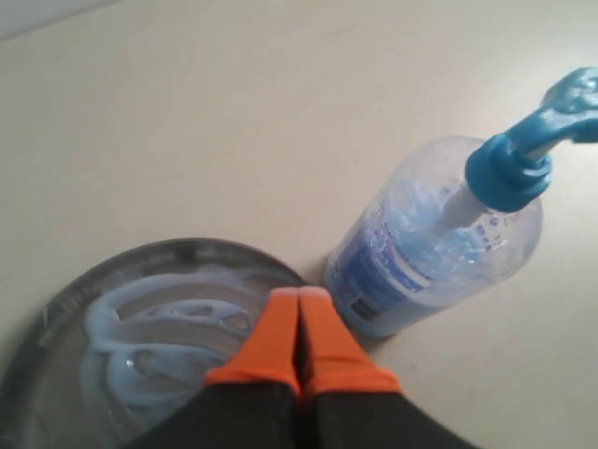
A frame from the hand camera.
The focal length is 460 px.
Operator: The surface at column 562, row 324 is how far from the camera (inches)? Round it.
Robot: 16
Operator: Guess how far the surface at column 29, row 257 is from the lens. [inches] Round it.
Robot: 14
Operator: What's the straight distance from the surface at column 562, row 324 over to the surface at column 473, row 104 (inches)? Round it.
Robot: 9
Operator: What is the range offset of the surface at column 174, row 382 behind the surface at column 415, row 277 (inches)? Round it.
Robot: 3
Operator: Give me the depth of the surface at column 562, row 46. [inches] Round it.
Robot: 23
Operator: am i right that the surface at column 473, row 104 is further from camera than the surface at column 110, row 179
Robot: Yes.
Operator: how far the surface at column 562, row 46 from the surface at column 415, row 277
[inches] Round it.
Robot: 19
